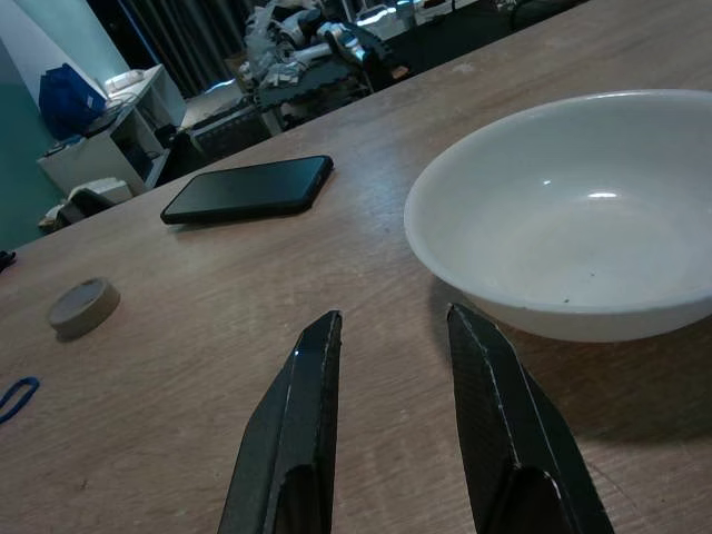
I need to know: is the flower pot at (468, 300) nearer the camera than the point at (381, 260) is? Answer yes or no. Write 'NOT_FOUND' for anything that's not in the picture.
NOT_FOUND
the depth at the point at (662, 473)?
146 millimeters
